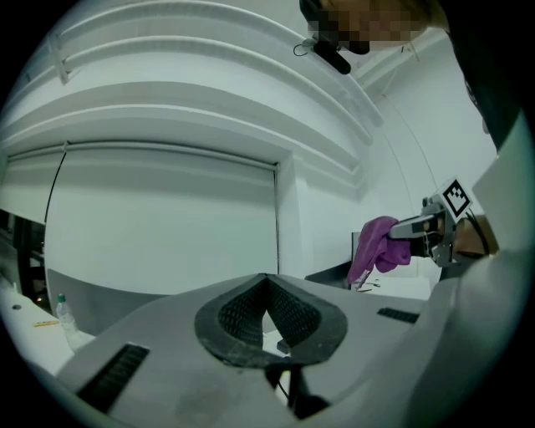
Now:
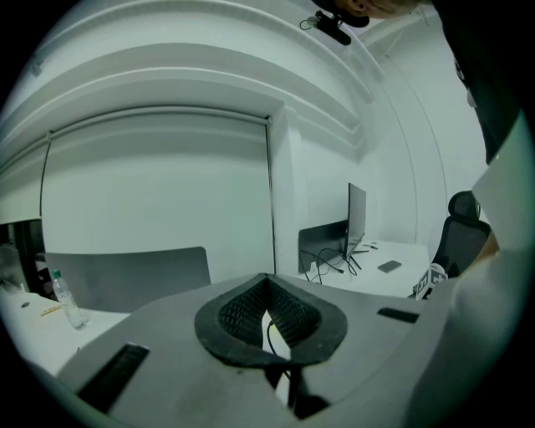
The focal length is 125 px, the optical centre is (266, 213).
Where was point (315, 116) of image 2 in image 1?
[319, 162]
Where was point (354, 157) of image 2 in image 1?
[354, 197]
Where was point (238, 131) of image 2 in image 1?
[249, 176]
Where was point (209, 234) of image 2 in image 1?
[216, 276]
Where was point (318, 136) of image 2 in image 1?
[322, 182]
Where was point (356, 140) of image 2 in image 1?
[356, 180]
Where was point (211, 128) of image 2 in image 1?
[224, 172]
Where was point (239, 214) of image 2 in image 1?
[246, 257]
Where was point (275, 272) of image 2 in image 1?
hidden
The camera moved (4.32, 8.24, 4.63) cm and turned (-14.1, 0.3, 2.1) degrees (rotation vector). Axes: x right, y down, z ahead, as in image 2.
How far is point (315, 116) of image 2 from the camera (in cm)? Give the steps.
In image 1: (319, 162)
Lens distortion: too large to triangulate
Depth ≈ 82.6 cm
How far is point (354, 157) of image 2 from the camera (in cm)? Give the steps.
In image 1: (354, 197)
Lens distortion: too large to triangulate
Depth ≈ 110.6 cm
